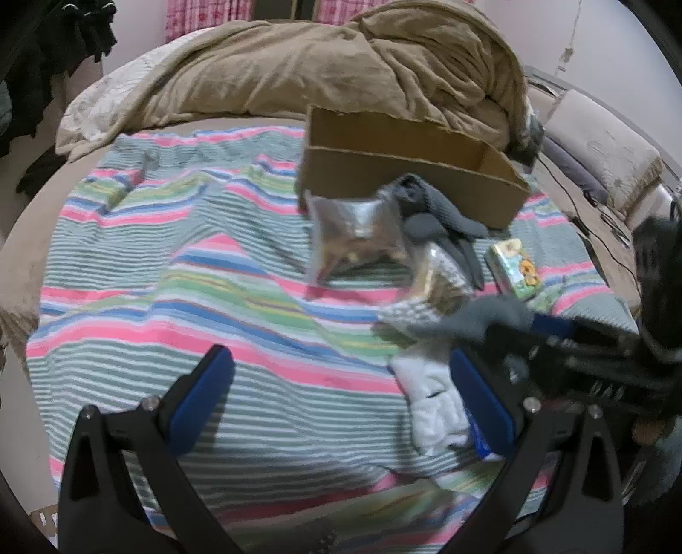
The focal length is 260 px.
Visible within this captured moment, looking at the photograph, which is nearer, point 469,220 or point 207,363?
point 207,363

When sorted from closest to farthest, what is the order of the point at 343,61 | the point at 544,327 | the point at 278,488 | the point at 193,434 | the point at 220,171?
the point at 193,434 → the point at 278,488 → the point at 544,327 → the point at 220,171 → the point at 343,61

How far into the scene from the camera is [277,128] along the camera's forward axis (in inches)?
12.60

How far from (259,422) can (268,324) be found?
0.201ft

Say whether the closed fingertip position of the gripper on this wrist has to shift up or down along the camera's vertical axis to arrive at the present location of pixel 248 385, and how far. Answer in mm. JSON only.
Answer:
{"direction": "down", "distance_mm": 19}

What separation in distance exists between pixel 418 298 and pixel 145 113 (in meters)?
0.635

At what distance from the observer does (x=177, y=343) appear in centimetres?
10.5

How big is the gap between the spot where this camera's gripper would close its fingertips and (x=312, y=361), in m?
0.034

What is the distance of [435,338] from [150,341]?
0.184 metres

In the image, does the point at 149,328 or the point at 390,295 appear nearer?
the point at 149,328

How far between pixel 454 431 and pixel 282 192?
270 mm

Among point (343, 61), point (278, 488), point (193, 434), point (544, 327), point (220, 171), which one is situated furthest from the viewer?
point (343, 61)

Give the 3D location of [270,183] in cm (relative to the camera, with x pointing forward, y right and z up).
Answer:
(26.2, -7.4, 9.9)

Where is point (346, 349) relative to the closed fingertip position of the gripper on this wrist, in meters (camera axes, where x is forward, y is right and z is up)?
(0.054, 0.005, -0.019)

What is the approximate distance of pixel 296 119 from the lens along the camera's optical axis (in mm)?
457

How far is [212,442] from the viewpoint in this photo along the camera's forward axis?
0.086 meters

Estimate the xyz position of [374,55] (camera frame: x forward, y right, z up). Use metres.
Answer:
(0.413, 0.076, 0.478)

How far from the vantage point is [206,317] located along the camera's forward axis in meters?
0.125

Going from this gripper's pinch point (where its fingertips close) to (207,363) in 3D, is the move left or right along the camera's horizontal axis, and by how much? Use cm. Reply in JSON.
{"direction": "left", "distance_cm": 5.2}

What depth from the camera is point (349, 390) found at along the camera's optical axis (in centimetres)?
15.6

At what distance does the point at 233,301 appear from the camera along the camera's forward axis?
0.144 m

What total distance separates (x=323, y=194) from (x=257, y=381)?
167 mm

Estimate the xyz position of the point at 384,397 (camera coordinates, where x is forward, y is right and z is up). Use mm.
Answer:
(167, 32, -85)

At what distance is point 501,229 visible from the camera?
0.277 metres

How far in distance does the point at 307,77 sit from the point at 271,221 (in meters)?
0.383

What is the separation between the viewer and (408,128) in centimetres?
28.4

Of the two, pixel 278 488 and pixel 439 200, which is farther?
pixel 439 200
